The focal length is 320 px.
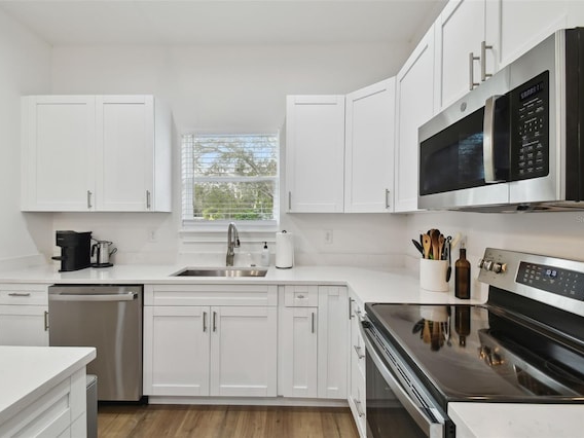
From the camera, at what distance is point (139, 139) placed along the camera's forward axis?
2514mm

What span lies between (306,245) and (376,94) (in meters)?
1.33

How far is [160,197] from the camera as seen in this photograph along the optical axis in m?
2.63

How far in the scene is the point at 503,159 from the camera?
924 millimetres

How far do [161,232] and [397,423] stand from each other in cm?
240

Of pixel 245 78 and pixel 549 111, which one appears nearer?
pixel 549 111

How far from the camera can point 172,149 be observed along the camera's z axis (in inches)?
113

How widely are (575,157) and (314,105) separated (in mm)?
1956

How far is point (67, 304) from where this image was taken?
7.05 ft

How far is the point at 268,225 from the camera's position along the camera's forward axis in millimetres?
2859

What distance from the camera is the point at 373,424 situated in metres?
1.34

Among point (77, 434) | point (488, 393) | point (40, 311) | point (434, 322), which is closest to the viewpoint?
point (488, 393)

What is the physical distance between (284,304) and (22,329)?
1.80m

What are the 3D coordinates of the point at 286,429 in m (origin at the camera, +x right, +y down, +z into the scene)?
(-0.04, 1.32, 2.04)

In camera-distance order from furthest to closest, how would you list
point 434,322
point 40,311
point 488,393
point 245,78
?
point 245,78 → point 40,311 → point 434,322 → point 488,393

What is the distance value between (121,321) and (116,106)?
1.62 m

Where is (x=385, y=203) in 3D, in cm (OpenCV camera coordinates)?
(65, -11, 230)

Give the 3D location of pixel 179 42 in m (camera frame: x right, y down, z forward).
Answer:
(-0.97, -1.52, 2.78)

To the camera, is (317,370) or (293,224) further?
(293,224)

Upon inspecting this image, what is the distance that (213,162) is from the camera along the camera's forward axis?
114 inches

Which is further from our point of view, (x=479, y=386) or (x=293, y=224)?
(x=293, y=224)

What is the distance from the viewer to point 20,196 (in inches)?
98.9

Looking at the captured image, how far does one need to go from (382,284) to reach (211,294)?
1138 mm
